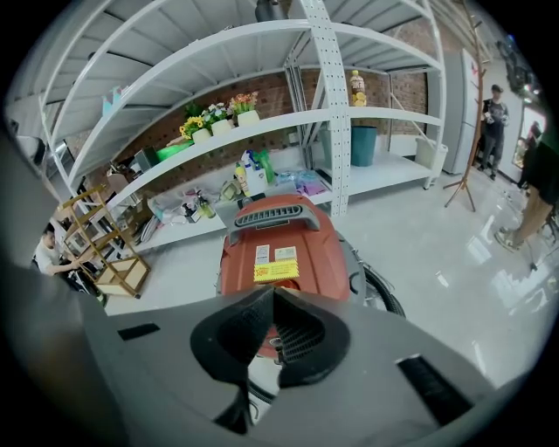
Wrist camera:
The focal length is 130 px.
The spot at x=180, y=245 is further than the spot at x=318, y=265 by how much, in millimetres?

814

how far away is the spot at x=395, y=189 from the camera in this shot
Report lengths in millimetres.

873

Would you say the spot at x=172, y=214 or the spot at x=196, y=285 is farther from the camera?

spot at x=172, y=214

